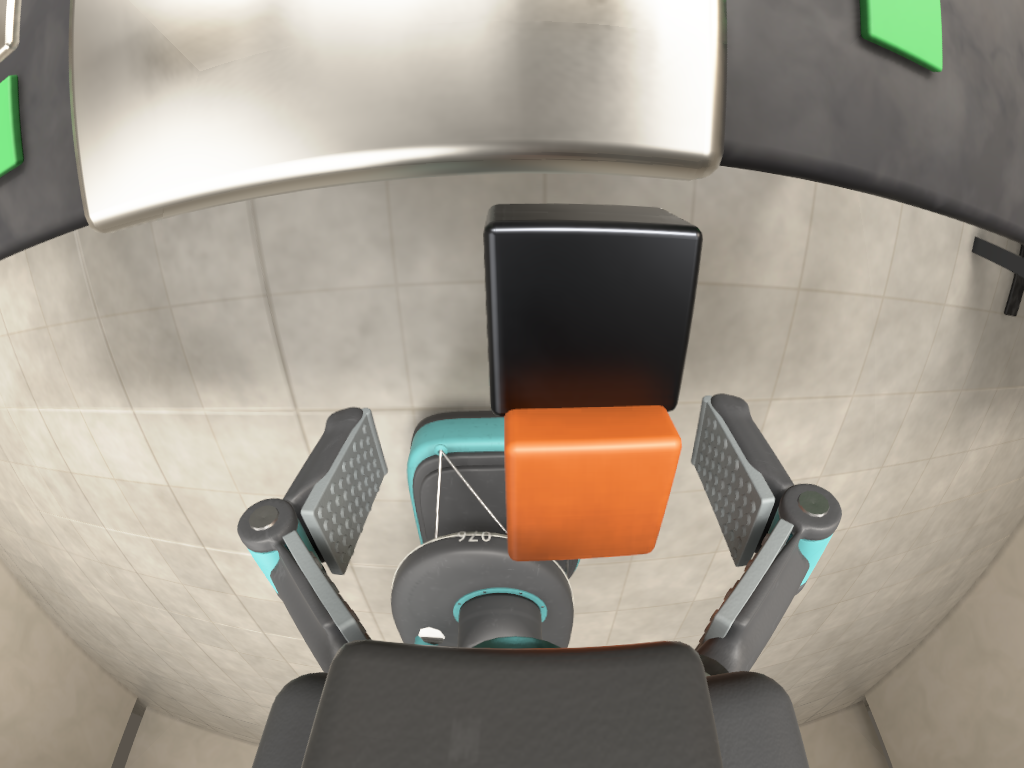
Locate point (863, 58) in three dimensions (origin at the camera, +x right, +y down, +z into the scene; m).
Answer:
(0.131, -0.121, 0.105)

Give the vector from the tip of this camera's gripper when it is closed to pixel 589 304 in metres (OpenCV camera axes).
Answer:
(0.005, -0.028, -0.064)

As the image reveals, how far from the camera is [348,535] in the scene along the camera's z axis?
112 mm

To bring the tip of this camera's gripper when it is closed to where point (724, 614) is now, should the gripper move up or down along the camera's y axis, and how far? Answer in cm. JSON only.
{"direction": "down", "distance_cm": 2.4}

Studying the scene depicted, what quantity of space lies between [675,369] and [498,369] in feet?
0.101

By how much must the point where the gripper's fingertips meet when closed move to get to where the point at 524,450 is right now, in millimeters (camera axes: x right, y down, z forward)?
(-5, -5, -63)

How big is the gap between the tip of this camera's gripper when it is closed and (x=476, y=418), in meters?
0.878

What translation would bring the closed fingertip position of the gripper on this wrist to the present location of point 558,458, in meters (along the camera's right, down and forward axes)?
(0.000, -0.003, -0.062)

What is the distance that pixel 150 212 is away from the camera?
0.366 ft

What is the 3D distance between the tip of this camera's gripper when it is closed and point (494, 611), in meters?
0.692

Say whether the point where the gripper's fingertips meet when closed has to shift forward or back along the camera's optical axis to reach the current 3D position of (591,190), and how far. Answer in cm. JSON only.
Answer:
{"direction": "forward", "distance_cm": 68.3}

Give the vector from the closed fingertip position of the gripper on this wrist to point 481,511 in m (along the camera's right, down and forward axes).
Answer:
(-0.074, 0.263, 0.846)

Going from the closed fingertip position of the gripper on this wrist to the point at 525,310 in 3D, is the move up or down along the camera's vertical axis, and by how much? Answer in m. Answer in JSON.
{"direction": "up", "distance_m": 0.027}

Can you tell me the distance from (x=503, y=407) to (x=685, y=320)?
0.035 meters

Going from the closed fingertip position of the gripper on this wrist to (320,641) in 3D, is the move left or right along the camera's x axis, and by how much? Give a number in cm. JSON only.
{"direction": "left", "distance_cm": 4.3}

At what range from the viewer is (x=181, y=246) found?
0.834 m

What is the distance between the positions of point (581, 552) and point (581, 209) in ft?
0.209

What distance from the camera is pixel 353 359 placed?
991 mm

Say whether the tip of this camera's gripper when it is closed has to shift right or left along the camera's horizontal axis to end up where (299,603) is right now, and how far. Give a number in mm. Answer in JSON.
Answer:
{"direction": "left", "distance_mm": 51}

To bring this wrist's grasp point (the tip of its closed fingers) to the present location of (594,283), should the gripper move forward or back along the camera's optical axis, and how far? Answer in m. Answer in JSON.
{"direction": "back", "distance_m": 0.066}
